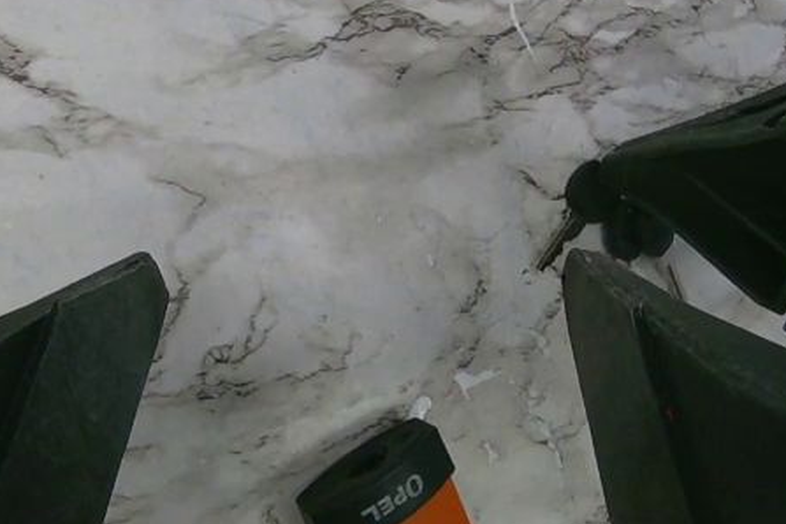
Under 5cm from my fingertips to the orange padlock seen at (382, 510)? No
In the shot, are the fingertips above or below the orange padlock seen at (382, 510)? Above
